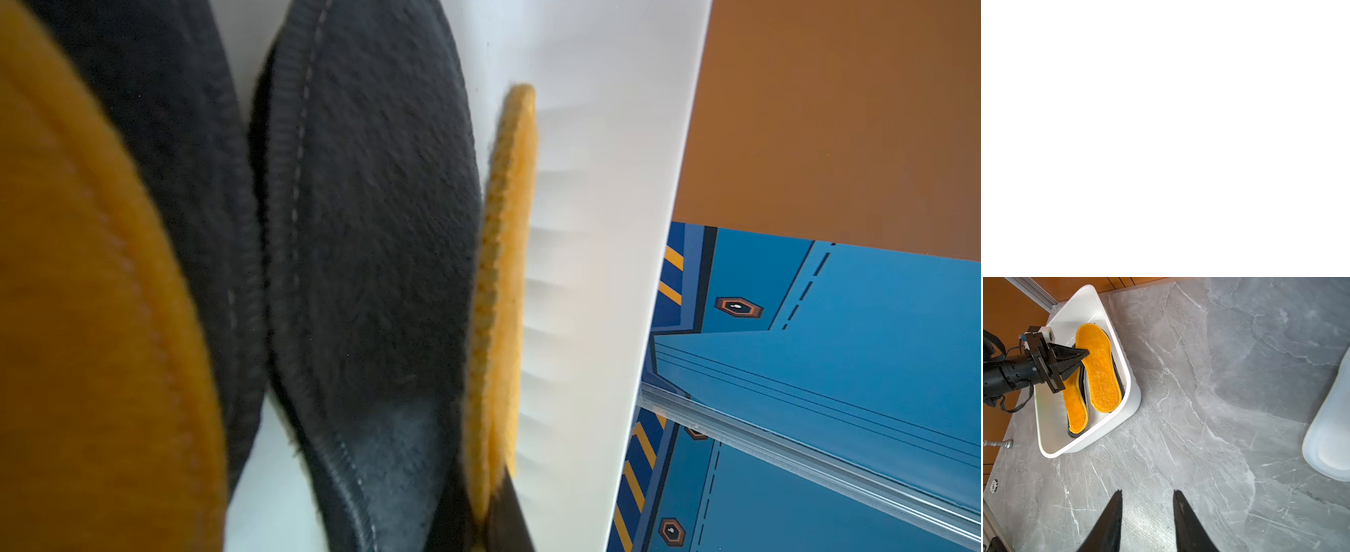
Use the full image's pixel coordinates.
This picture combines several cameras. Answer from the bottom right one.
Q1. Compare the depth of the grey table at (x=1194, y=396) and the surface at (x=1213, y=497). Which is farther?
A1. the grey table at (x=1194, y=396)

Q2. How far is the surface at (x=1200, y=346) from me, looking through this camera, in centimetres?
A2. approx. 29.9 cm

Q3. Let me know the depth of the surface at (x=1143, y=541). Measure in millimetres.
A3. approx. 262 mm

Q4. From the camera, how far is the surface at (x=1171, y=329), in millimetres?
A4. approx. 329 mm

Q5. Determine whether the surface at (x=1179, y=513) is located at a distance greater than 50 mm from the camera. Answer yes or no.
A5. yes

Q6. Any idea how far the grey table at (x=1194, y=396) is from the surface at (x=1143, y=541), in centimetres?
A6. approx. 24.9 cm

